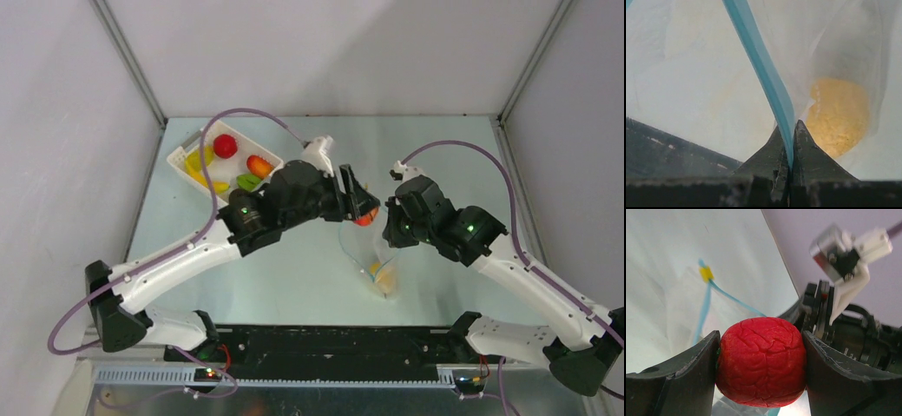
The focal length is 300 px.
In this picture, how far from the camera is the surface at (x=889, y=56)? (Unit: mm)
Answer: Around 311 millimetres.
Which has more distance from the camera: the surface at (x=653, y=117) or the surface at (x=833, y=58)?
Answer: The surface at (x=653, y=117).
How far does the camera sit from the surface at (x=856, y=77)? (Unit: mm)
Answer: Around 328 millimetres.
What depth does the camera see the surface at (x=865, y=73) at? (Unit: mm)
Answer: Around 324 millimetres.
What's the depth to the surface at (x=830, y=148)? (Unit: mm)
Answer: Around 335 millimetres.
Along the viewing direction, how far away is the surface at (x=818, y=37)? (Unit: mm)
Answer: Around 333 millimetres.
